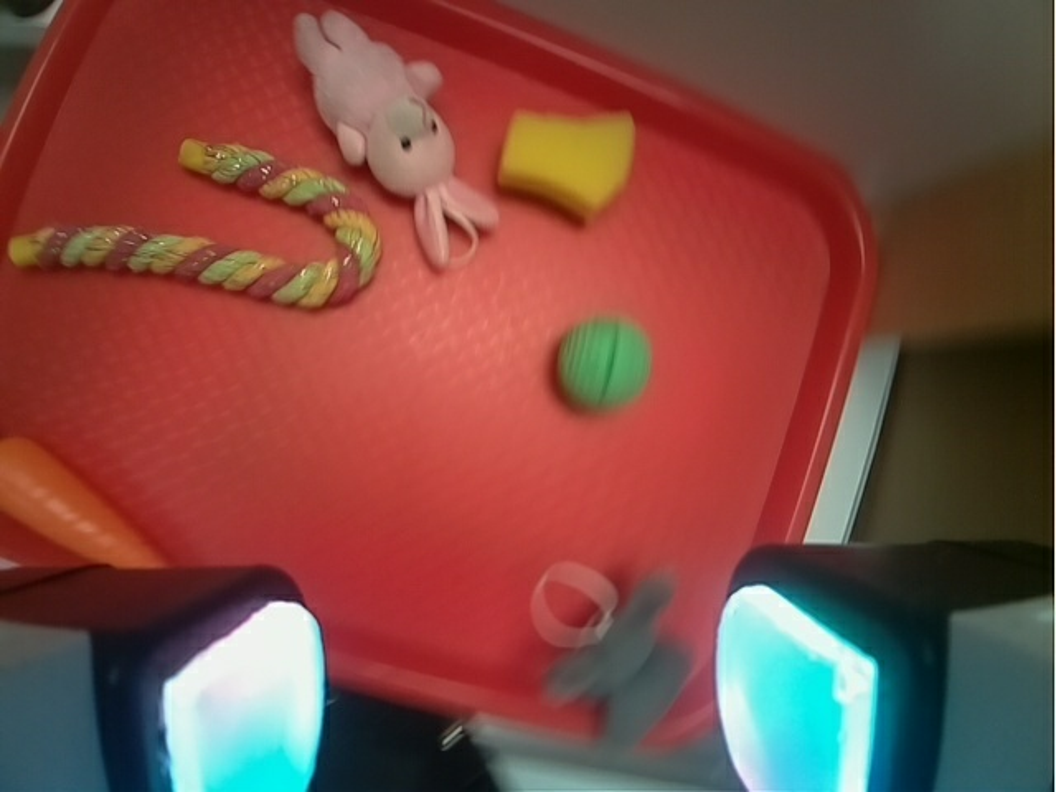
Along the viewing direction, how far away is the green ball located at 606,355, in m?
~0.231m
Judging by the image, how wide do you think the green ball located at 606,355 is, in m?
~0.040m
Can you tell how far the red tray located at 383,446 is from the camera, in m?
~0.250m
Work out how far the toy carrot located at 45,495 is from the camera's viewpoint. Answer in m.
~0.213m
